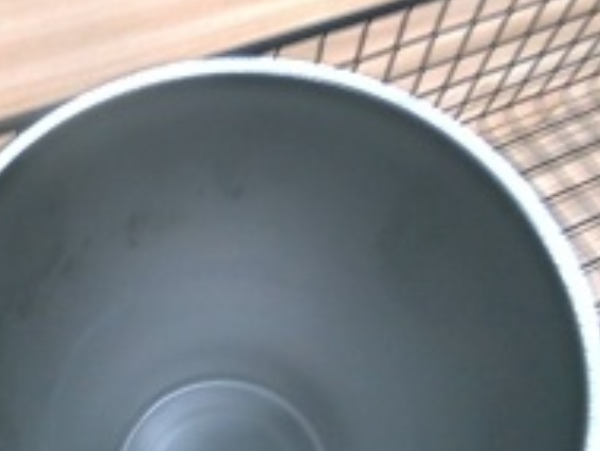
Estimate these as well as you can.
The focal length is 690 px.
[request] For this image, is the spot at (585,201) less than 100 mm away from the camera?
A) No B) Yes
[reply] A)
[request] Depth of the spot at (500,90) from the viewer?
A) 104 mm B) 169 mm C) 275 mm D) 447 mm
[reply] C)
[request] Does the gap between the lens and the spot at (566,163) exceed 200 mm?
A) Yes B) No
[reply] A)
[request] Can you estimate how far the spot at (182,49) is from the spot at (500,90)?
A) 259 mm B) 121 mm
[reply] B)
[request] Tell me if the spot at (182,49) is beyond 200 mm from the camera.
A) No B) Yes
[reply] B)
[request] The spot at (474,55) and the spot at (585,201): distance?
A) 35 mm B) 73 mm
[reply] B)
